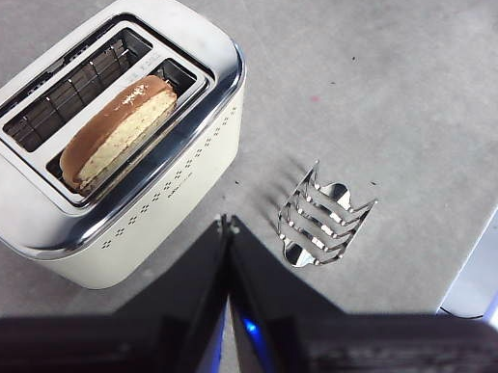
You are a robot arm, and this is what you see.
> Comparing the toaster with the bread, which is smaller in real life?
The bread
> Would the toaster need to be nudged right or left to be horizontally centred in the image?
Right
> State which way the bread must move sideways for it to be horizontally centred in the photo.
Right
> To bring the toaster over to the bread, does the robot need to move it down or up in the image?
Up
